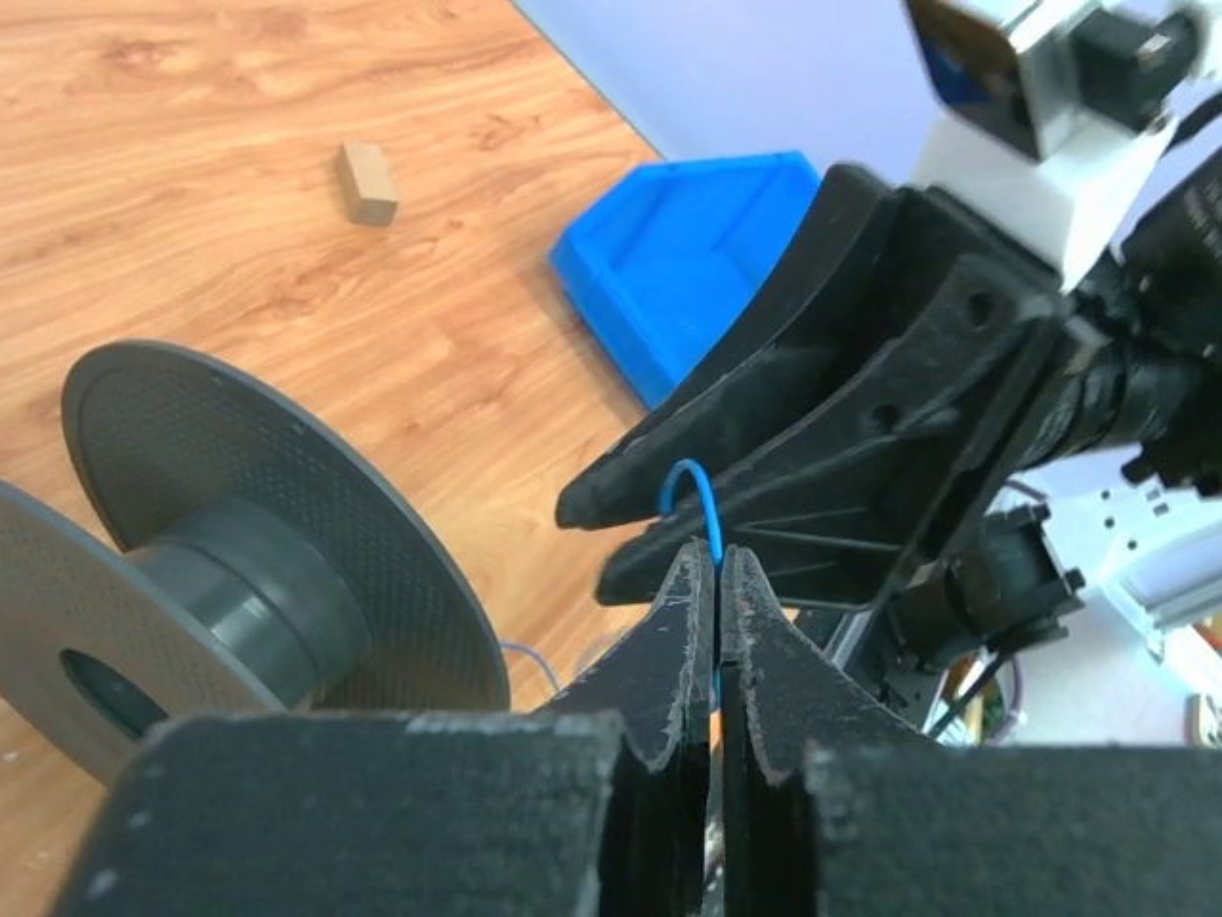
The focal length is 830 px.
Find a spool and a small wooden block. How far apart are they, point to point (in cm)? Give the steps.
Spool: at (279, 600), depth ≈ 26.2 cm
Small wooden block: at (363, 170), depth ≈ 53.0 cm
Difference in the image plane ≈ 25.1 cm
Depth difference = 53.0 − 26.2 = 26.8 cm
Straight-line distance = √(difference in the image plane² + depth difference²) = √(25.1² + 26.8²) = 36.7 cm
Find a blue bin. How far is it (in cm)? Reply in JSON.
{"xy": [667, 253], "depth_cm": 68.5}
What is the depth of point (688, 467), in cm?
21.8
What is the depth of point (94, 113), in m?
0.468
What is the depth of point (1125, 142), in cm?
18.2
